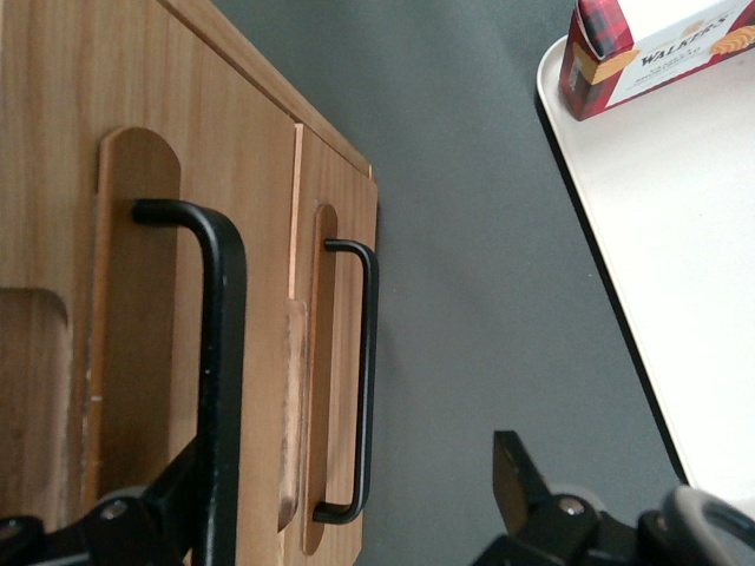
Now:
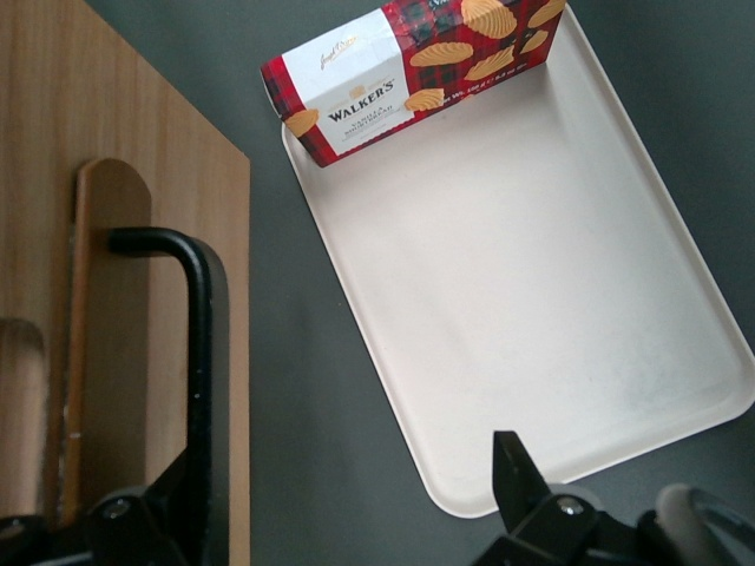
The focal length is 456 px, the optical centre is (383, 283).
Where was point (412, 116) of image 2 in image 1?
[707, 60]
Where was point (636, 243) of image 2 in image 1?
out of view
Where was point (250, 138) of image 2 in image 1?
[492, 86]
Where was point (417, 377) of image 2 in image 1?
[681, 362]
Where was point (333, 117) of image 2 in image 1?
[645, 60]
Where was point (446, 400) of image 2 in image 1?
[716, 389]
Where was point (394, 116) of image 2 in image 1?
[693, 60]
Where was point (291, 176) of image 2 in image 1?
[540, 130]
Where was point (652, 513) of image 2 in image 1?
on the gripper
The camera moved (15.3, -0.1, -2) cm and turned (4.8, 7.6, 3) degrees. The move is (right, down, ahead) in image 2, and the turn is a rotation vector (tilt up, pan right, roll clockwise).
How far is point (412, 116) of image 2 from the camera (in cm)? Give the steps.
Match in image 1: (707, 60)
Lens distortion: small
Corrected for the turn = (707, 60) rotated by (-4.8, -7.6, -3) degrees = (605, 107)
Parallax in x = 605 - 412 = 193 px
Pixels from centre = 605 - 383 = 222 px
Depth = (focal length × move right - pixels from centre × move ahead) / parallax = (456 × 15.3 - 222 × (-2)) / 193 = (6976.8 - (-444)) / 193 = 7420.8 / 193 = 38.4 cm
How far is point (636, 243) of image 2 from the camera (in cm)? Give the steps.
Match in image 1: out of view, so can't triangulate
Estimated depth ≈ 36.3 cm
